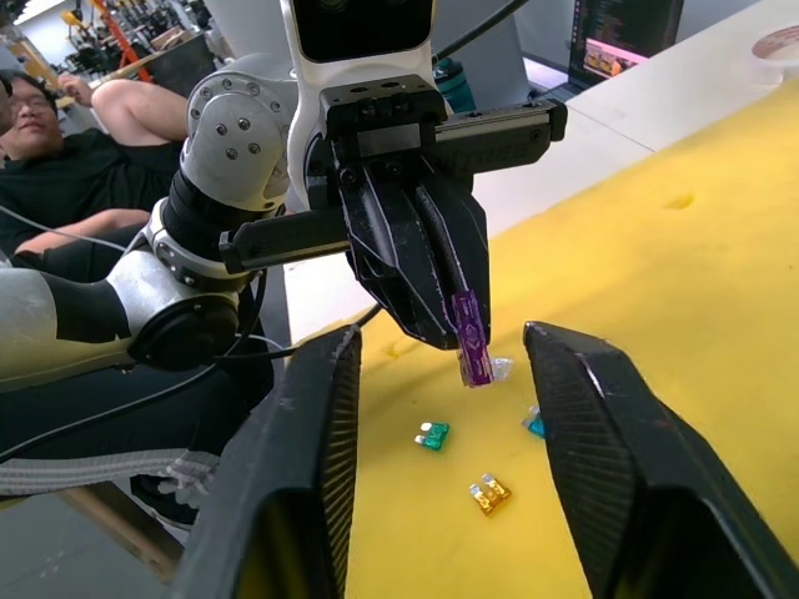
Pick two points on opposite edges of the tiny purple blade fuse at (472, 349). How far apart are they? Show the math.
Actual span ≈ 2.0 cm
Edge pixels: (462, 293), (479, 386)
Span in the image = √((479 - 462)² + (386 - 293)²) = 95 px
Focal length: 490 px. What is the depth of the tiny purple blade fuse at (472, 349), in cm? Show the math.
Distance = focal length · actual span / span in the image = 490 · 2.0 / 95 = 10.3 cm
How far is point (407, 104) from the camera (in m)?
0.150
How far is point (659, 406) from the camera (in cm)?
6.5
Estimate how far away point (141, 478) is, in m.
0.660
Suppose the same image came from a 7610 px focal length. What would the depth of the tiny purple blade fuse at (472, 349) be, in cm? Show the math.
Distance = focal length · actual span / span in the image = 7610 · 2.0 / 95 = 160.2 cm
